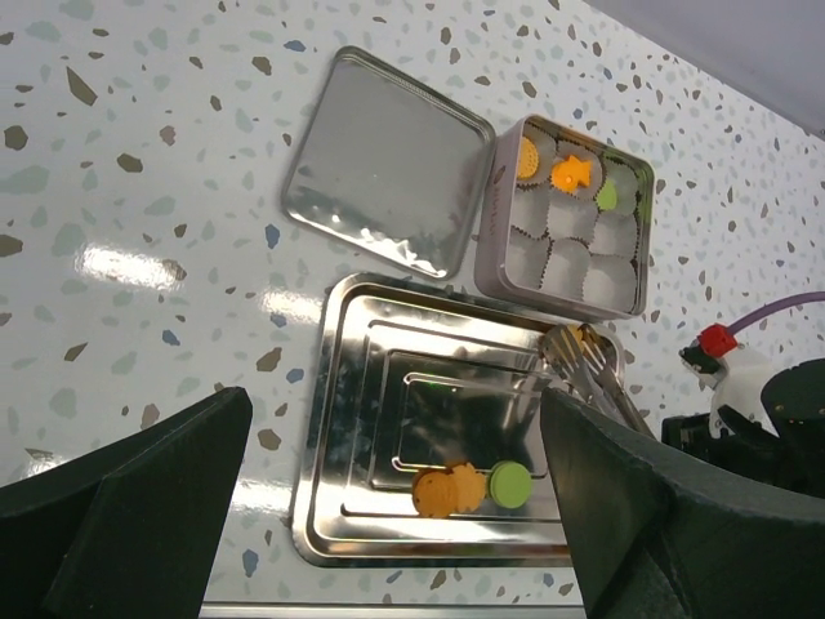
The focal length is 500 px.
Prompt: Give the along-axis distance from the fingertip plane to the orange flower cookie at pixel (433, 490). (in inches) Format: JSON
Response: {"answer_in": 4.2}

Prompt: Could you tell me how far to the left or right the orange flower cookie at pixel (433, 490) is from the fingers (inches)? Format: JSON Positive means right.
Response: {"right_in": 0.8}

